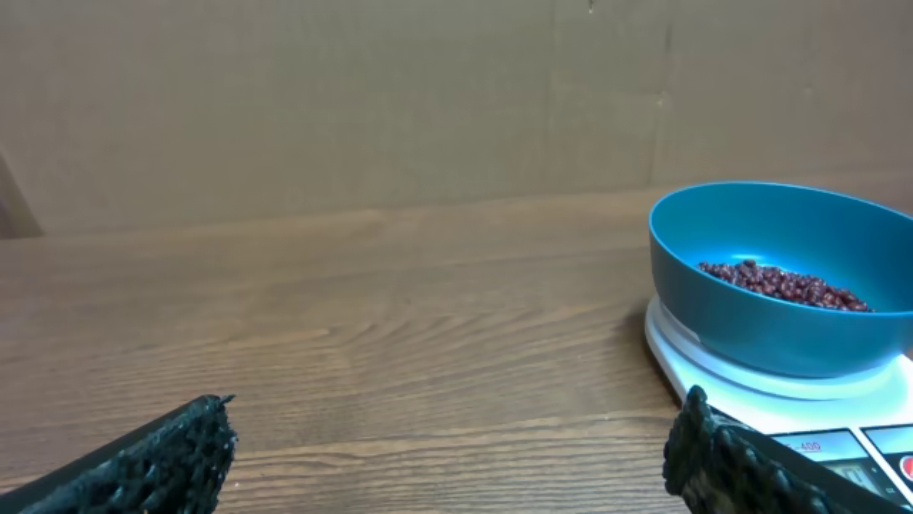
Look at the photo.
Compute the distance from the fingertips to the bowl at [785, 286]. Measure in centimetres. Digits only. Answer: 32.1
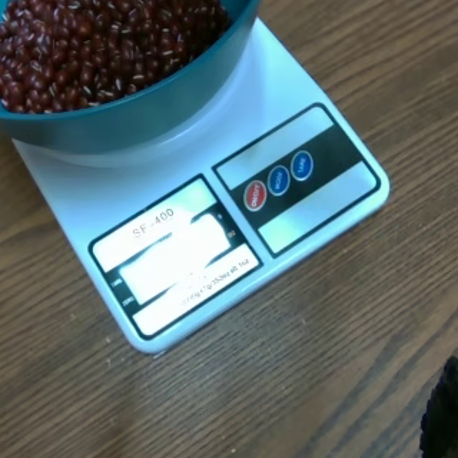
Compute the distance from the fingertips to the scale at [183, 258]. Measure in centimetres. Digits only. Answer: 13.3
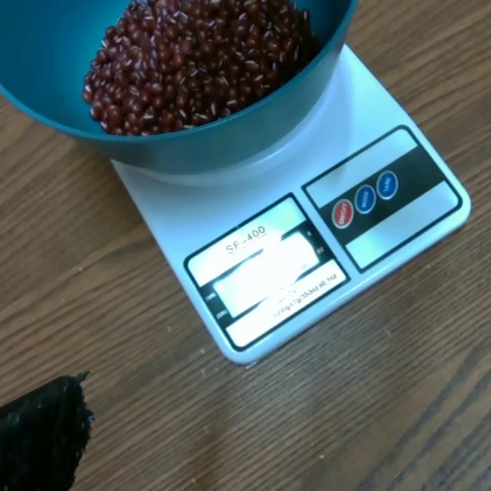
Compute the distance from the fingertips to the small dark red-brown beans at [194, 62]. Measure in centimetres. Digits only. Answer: 18.2
